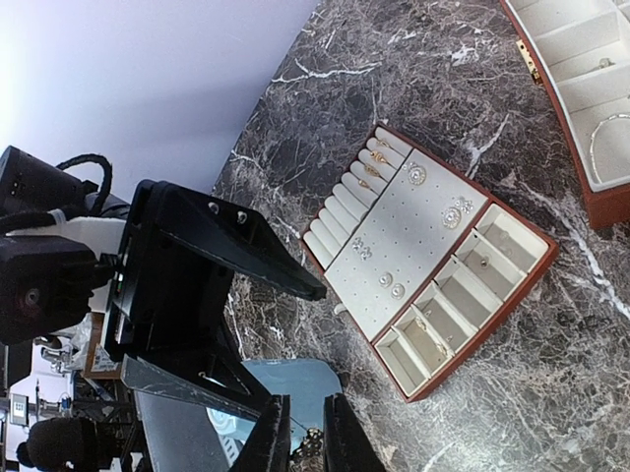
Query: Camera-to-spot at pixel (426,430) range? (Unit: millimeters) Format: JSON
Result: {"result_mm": 226}
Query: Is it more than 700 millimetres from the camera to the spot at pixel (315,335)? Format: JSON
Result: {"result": false}
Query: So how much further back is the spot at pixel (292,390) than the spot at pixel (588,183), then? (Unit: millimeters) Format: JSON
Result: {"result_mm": 131}
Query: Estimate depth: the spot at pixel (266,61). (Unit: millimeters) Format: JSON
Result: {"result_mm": 625}
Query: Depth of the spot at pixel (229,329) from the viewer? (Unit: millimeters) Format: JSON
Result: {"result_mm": 482}
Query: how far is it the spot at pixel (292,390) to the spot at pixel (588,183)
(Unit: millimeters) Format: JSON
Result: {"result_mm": 263}
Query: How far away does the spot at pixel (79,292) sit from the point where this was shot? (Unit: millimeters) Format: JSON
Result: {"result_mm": 120}
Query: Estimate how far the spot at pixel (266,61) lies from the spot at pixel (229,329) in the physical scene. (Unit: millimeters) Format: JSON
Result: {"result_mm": 519}
